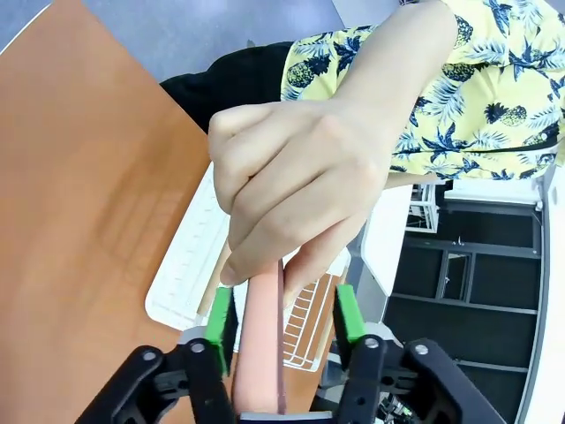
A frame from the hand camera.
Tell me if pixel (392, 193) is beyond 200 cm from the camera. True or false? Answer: False.
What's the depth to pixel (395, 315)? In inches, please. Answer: 181.5 in.
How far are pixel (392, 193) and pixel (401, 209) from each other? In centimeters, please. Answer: 20.2 cm.
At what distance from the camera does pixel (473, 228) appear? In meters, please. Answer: 4.650 m.
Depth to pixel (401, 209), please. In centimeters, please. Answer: 163.3 cm.
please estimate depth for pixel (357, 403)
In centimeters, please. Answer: 7.6 cm.
